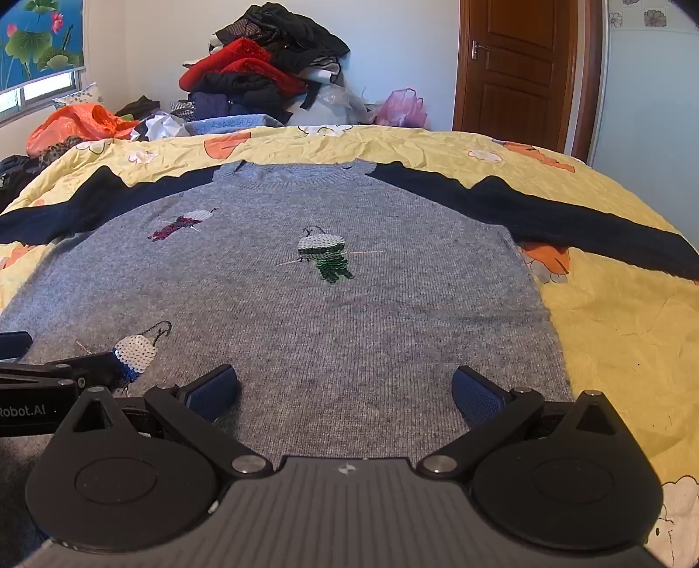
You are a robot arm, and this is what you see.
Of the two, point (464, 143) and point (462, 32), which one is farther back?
point (462, 32)
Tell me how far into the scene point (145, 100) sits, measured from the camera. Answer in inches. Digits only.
75.6
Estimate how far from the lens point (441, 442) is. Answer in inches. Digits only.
4.6
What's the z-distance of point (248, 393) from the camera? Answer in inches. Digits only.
5.3
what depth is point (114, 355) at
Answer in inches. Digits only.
5.6
